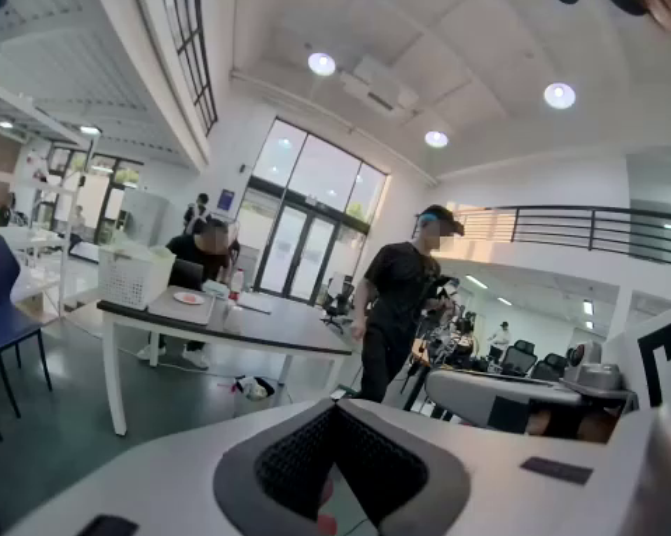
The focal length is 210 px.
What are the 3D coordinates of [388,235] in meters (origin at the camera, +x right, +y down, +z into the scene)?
(1.445, -0.894, 5.732)

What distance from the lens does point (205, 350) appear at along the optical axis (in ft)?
5.334

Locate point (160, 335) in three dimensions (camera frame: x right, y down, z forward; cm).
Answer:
(-145.3, 51.7, 139.7)

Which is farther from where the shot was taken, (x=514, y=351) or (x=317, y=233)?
(x=317, y=233)

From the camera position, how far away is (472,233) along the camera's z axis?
4284 millimetres

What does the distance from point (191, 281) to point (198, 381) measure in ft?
2.756

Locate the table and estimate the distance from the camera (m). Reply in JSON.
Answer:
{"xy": [275, 332], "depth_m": 0.973}

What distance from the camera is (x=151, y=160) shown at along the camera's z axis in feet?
11.449

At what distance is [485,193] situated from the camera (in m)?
4.230

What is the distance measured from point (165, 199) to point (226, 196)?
1222 mm

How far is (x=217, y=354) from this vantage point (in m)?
1.799

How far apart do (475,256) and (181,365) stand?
505.0 centimetres

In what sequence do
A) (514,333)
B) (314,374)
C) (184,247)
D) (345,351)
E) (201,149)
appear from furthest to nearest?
(514,333)
(201,149)
(314,374)
(184,247)
(345,351)

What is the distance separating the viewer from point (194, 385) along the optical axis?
125.3cm

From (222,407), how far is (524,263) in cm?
472.2

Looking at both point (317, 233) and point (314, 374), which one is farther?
point (317, 233)

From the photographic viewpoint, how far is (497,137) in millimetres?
3821

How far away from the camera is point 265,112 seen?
432.6cm
